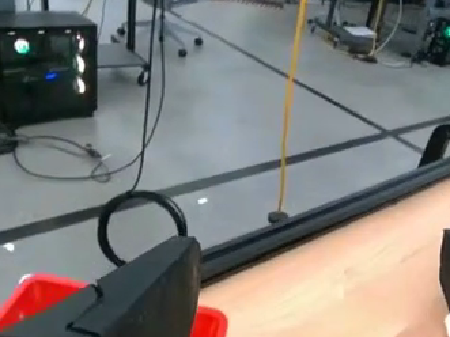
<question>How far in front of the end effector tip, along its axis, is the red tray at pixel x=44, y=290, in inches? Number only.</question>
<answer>4.1</answer>
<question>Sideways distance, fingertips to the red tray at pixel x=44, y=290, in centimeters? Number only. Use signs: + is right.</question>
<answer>-13.9</answer>
